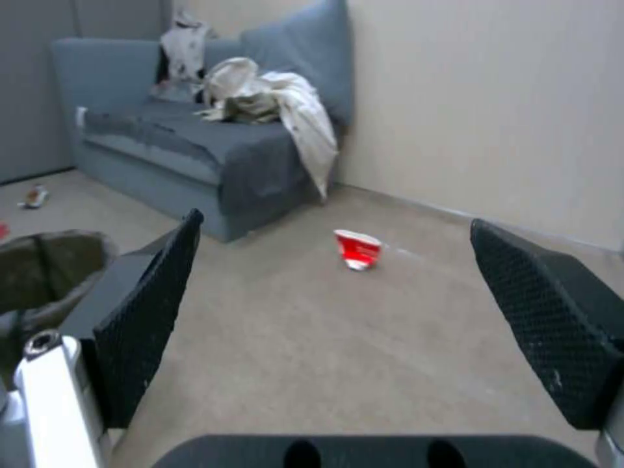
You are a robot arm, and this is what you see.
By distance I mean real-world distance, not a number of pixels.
Pixel [124, 214] and pixel [268, 180] are 69.2 centimeters apart.
Pixel [281, 184] and pixel [52, 266] are 76.3 centimeters apart.
Pixel [242, 420] and pixel [491, 30] are 125.6 centimeters apart.
Depth-wise, pixel [519, 151] exceeds pixel [52, 266] by 59.0 centimeters.
Pixel [124, 214] is at a depth of 138.1 centimeters.
